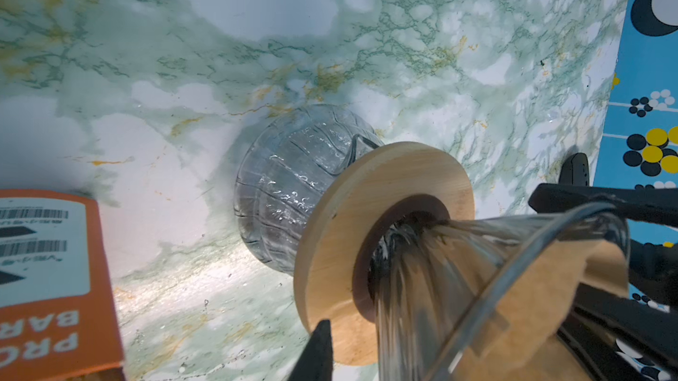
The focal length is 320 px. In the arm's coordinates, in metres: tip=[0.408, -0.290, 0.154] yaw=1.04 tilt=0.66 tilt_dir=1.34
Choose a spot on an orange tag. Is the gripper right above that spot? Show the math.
Orange tag: at (8, 323)
Going straight down, the gripper lands at: (315, 278)
Error right in the image ≈ -0.079 m
Error up in the image ≈ 0.013 m, ignoring height (the point only appears below the landing spot because of the viewpoint)
Image right, in the arm's axes = (cos(yaw), sin(yaw)) = (cos(1.04), sin(1.04)) = (0.506, 0.862)
Image up, in the arm's axes = (-sin(yaw), cos(yaw)) = (-0.862, 0.506)
Move = error right × image right + error up × image up = -0.079 × (0.506, 0.862) + 0.013 × (-0.862, 0.506) = (-0.051, -0.062) m
Goal = tip + move = (0.408, -0.290) + (-0.051, -0.062) = (0.357, -0.352) m
Length of the move = √((-0.051)² + (-0.062)²) = 0.080 m
Lined up (within 0.02 m)? 0.080 ≥ 0.02, so no
